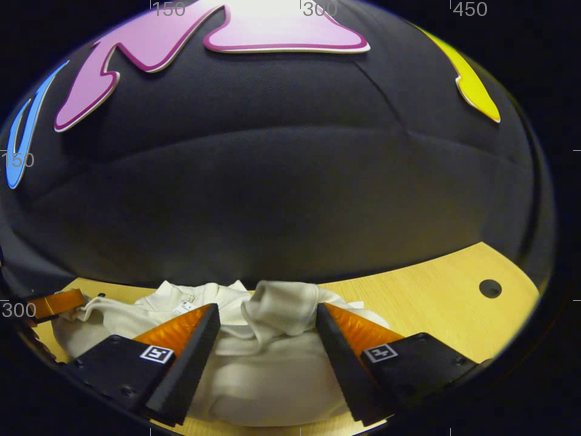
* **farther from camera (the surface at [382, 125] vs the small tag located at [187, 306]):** The small tag located at [187, 306]
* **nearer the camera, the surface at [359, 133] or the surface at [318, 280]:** The surface at [359, 133]
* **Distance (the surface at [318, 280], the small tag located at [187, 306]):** 7.8 in
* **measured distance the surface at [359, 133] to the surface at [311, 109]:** 2.0 in
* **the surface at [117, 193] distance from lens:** 6.1 in
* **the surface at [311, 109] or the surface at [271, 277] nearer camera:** The surface at [311, 109]
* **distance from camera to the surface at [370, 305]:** 8.5 in
